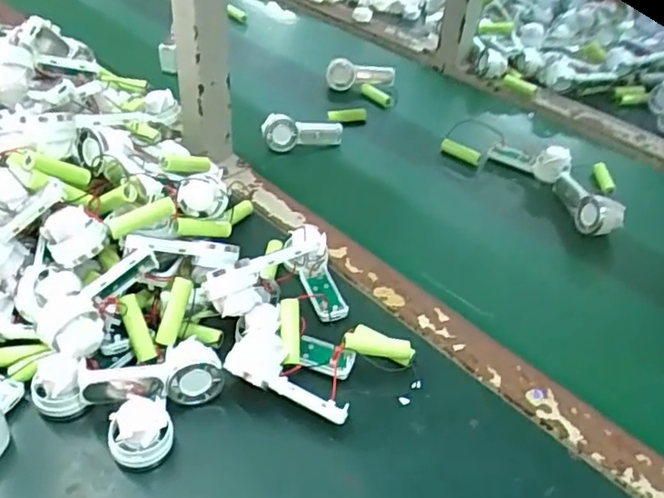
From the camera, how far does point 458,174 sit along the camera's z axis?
71.8cm

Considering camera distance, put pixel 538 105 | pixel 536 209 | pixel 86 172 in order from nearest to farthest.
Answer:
pixel 86 172 → pixel 536 209 → pixel 538 105

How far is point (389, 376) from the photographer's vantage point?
1.545 ft

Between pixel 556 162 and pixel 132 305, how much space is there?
0.484 meters

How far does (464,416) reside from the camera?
17.78 inches

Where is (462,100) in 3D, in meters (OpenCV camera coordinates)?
(0.180, -0.205, 0.851)

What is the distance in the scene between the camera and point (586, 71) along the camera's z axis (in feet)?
2.712

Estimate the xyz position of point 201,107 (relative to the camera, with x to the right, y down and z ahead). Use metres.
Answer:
(-0.136, -0.147, 0.642)

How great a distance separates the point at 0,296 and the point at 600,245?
1.819ft

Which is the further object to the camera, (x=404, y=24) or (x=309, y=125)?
(x=404, y=24)

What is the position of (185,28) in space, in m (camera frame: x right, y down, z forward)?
(-0.166, -0.249, 0.699)

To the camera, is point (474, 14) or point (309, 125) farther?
point (474, 14)

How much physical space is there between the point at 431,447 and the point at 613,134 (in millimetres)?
534

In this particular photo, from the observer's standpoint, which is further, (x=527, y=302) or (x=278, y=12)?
(x=278, y=12)

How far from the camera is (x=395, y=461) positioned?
421 millimetres

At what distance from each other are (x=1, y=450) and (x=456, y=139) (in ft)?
1.868

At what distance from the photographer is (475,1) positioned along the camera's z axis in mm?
848

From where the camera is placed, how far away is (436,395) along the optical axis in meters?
0.464

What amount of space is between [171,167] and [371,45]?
517 millimetres

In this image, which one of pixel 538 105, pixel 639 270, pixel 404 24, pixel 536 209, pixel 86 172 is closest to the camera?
pixel 86 172

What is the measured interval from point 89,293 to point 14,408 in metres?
0.096

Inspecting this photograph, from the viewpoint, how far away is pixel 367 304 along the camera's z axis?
0.533m

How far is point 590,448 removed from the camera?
43.5 cm
